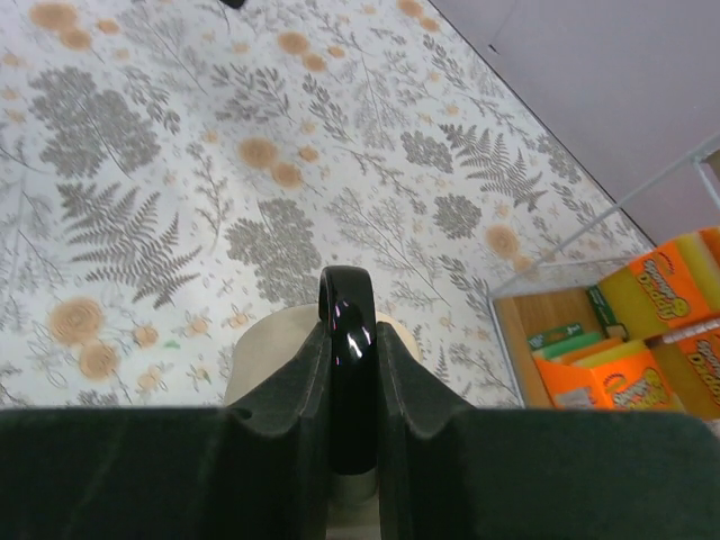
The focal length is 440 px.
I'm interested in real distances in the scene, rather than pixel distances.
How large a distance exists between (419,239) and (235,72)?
0.29 m

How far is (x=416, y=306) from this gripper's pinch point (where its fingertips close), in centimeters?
29.8

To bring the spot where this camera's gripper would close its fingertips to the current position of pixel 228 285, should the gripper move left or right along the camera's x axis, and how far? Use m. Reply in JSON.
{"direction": "left", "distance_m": 0.120}

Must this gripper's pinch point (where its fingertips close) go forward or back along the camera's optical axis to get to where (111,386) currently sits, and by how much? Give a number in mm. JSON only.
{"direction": "forward", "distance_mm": 201}

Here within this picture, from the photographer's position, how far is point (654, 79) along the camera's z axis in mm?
495

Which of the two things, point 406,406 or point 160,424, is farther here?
point 406,406

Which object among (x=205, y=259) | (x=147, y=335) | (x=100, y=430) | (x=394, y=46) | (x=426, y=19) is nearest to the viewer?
(x=100, y=430)

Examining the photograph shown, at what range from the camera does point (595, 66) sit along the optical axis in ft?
1.76

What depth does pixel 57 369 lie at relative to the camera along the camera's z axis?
34.7 cm

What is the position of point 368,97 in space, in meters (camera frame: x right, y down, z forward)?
(0.010, -0.219, 0.545)

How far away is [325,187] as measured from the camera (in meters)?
0.48

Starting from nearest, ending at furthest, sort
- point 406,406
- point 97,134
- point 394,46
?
point 406,406, point 97,134, point 394,46

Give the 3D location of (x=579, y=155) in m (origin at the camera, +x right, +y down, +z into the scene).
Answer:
(0.301, -0.164, 0.602)

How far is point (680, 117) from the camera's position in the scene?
0.49 meters

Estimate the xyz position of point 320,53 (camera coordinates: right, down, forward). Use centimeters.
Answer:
(-5.1, -28.1, 55.8)

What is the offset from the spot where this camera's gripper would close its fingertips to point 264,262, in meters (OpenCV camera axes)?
(-0.090, -0.031, 0.275)

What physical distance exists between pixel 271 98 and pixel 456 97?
0.24m

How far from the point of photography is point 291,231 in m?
0.45

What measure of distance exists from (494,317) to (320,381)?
0.39 metres

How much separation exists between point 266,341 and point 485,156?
0.46m

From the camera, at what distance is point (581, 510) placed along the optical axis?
2.9 centimetres

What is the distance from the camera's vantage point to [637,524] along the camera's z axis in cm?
2.9

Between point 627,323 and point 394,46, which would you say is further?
point 394,46

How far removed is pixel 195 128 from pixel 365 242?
0.22m

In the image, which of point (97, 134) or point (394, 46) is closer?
point (97, 134)

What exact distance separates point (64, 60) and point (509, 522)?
1.964 ft

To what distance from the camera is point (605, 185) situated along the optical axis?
0.59 metres
